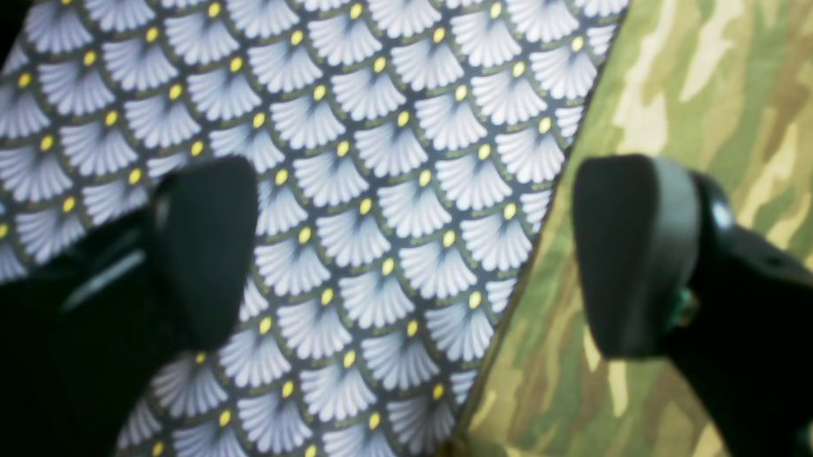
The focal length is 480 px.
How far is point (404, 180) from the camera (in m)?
0.200
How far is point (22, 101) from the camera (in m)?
0.208
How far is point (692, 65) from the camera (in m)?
0.202
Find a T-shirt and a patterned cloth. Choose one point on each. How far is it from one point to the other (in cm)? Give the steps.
T-shirt: pixel (797, 116), depth: about 19.7 cm
Patterned cloth: pixel (342, 116), depth: about 20.5 cm
Offset across the image: about 19.1 cm
Depth offset = 20.5 - 19.7 = 0.8 cm
Straight-line distance = sqrt(offset across the image^2 + depth offset^2) = sqrt(19.1^2 + 0.8^2) = 19.1 cm
